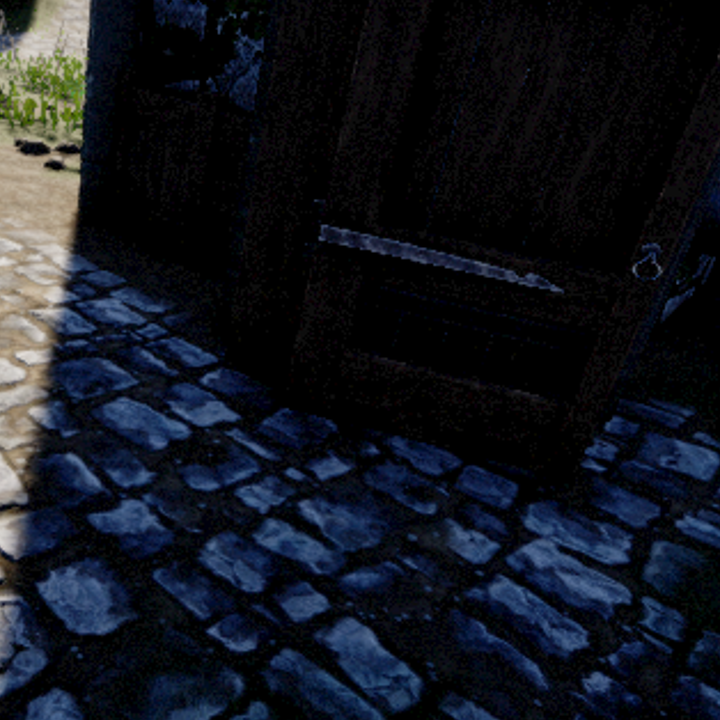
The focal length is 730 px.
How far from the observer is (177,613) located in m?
2.15

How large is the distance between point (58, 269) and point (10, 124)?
5369 millimetres

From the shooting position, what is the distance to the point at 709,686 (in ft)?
8.17

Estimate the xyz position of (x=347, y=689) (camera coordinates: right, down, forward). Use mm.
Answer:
(-48, 946, 2080)

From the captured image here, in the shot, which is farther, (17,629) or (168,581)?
(168,581)

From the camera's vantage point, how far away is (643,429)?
4043mm

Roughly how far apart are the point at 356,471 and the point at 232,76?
3094mm

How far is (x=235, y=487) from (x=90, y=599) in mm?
838

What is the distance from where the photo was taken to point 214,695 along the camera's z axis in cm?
192

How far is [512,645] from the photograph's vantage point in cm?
244

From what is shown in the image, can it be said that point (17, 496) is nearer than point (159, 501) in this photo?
Yes

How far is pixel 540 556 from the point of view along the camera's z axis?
2945 mm

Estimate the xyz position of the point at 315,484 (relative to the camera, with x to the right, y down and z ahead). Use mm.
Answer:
(-203, 519, 3007)

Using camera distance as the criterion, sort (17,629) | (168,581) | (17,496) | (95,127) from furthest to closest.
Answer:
(95,127) → (17,496) → (168,581) → (17,629)

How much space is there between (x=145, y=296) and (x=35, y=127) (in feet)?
19.2

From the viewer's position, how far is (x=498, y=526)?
10.1 feet

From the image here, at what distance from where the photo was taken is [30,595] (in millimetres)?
2052

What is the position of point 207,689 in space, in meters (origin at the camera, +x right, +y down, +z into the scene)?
(-0.43, 0.91, 1.93)

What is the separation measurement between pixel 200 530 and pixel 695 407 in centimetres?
297

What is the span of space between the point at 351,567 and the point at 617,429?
1.97 meters

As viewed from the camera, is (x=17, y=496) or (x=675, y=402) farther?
(x=675, y=402)

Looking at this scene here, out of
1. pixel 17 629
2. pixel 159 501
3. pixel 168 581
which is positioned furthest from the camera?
pixel 159 501

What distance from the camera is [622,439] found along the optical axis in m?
3.93
